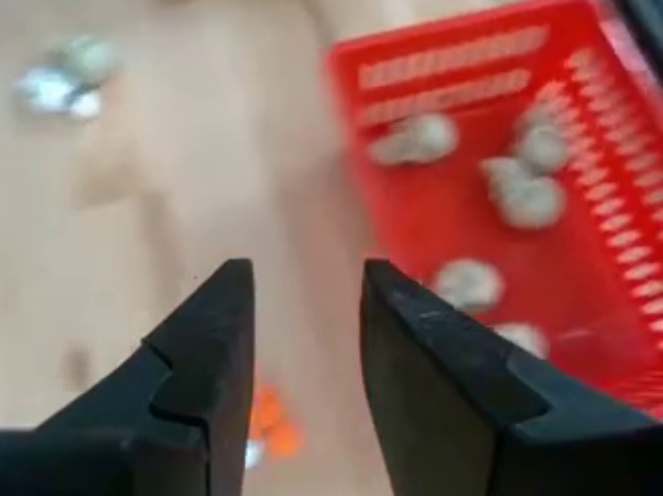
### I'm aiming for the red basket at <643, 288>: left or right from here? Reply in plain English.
The lateral correction needed for the red basket at <643, 288> is to the right.

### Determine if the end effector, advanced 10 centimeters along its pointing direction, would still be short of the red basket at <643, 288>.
yes

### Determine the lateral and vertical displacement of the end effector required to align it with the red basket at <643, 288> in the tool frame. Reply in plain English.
The in-plane displacement from the gripper axis to the red basket at <643, 288> amounts to 13.9 centimeters right and 6.9 centimeters down.

